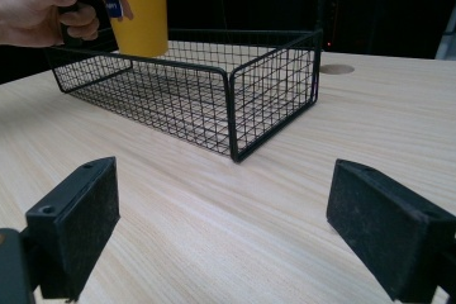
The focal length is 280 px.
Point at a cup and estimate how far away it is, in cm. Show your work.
Position in the image: (143, 29)
Edge pixels: (112, 28), (166, 28)
Size in the image = 166 − 112 = 54 px
Actual size ≈ 6.2 cm
Depth = focal length × actual size ÷ size in the image = 280 × 6.2 ÷ 54 = 32.1 cm
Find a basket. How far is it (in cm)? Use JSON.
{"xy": [232, 100], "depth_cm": 19.8}
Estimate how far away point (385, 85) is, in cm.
32.5
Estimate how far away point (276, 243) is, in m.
0.159
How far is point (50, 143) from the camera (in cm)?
30.8
